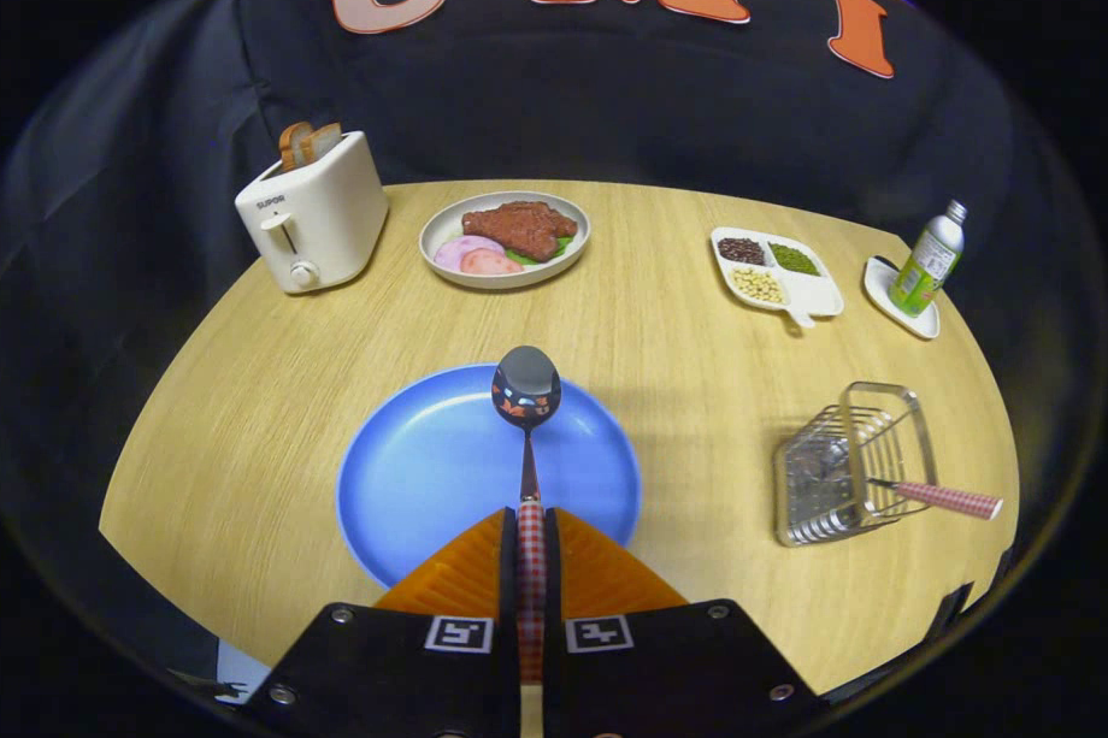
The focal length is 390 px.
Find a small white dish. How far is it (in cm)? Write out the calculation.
Location: (443, 228)
Edge pixels: (420, 246), (589, 233)
Span in the image = √((589 − 420)² + (246 − 233)²) = 169 px
Actual span ≈ 20.1 cm
Distance from the camera = focal length × actual span / span in the image = 390 × 20.1 / 169 = 46.4 cm
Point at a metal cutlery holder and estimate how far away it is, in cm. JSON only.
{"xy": [861, 448], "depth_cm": 15.1}
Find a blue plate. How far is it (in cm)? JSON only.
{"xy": [432, 456], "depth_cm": 26.9}
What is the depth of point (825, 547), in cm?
19.0
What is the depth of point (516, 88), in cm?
52.2
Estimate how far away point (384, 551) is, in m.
0.213
